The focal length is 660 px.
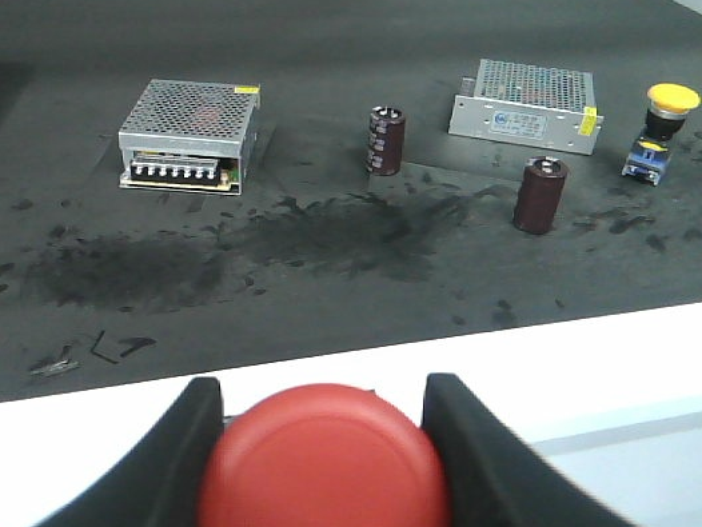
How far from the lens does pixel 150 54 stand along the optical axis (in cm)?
73.6

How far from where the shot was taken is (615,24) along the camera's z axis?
91.1 centimetres

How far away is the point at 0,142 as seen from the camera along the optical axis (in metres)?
0.562

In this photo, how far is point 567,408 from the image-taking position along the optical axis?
34.7cm

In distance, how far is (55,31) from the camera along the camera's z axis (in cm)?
77.2

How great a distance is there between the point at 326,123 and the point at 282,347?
301 millimetres

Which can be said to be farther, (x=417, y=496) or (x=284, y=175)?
(x=284, y=175)

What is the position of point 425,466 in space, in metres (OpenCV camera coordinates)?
(0.011, 0.030, 0.098)

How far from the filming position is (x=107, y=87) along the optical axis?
661 mm

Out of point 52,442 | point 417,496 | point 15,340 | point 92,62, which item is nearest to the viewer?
point 417,496

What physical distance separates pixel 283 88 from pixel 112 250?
0.305 meters

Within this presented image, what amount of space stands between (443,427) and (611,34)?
90.4 cm

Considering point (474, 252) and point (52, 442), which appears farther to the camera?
point (474, 252)

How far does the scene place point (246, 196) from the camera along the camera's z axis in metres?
0.519

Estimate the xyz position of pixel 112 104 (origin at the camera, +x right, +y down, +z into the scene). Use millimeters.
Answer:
(-231, -154, 632)

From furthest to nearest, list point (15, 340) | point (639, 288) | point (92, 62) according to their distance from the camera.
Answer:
1. point (92, 62)
2. point (639, 288)
3. point (15, 340)

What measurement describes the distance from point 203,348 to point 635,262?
310mm

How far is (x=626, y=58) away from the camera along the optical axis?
80.9 centimetres

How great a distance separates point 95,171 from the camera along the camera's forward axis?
535mm

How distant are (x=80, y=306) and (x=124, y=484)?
357 millimetres

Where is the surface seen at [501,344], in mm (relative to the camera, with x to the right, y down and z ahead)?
(84, 46, 375)

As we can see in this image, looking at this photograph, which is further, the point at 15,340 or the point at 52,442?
the point at 15,340

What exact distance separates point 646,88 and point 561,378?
0.501 metres
